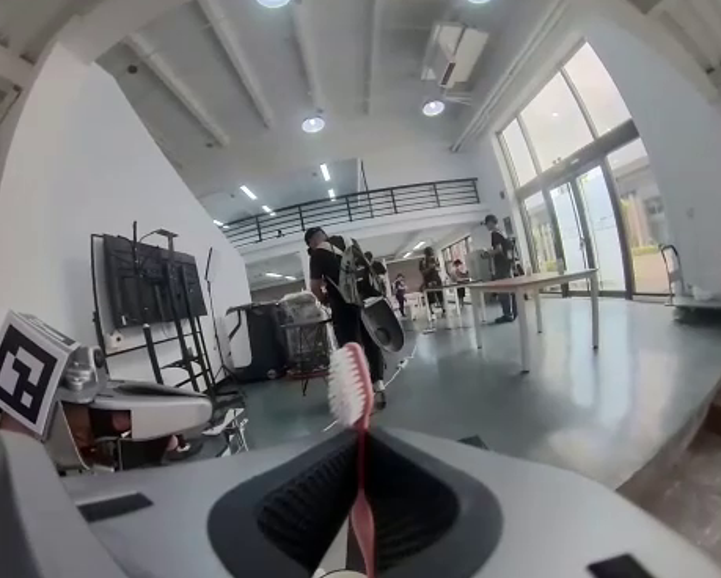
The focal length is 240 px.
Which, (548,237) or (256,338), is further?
(548,237)

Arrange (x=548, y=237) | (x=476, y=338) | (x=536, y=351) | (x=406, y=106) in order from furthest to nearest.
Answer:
(x=406, y=106) → (x=548, y=237) → (x=476, y=338) → (x=536, y=351)

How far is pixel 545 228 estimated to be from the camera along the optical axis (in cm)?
395.1

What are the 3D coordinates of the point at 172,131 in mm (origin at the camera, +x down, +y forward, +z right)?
(-3490, 3835, -4087)

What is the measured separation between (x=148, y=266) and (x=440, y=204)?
18.682ft

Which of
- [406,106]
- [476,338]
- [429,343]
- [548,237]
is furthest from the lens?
[406,106]

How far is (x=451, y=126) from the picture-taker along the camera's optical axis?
526.5cm

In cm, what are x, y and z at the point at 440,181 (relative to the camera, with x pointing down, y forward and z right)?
(-267.8, 542.0, 196.0)

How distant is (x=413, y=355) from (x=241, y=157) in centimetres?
590.1

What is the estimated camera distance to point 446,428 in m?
1.20

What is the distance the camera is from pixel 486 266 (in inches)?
203.07

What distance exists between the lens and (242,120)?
4.38 m

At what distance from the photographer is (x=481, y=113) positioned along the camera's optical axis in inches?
160.47

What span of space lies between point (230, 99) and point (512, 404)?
21.165ft

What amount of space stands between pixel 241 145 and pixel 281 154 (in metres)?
1.04

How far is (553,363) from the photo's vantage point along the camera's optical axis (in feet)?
5.11

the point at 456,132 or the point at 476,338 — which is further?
the point at 456,132

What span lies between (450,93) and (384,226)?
326.5 cm

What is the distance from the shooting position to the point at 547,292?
13.317 ft

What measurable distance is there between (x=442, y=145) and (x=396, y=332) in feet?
19.19

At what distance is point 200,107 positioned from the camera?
11.842 ft

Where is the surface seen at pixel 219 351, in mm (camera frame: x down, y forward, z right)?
(671, 2340, -1569)

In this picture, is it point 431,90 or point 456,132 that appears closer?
point 431,90
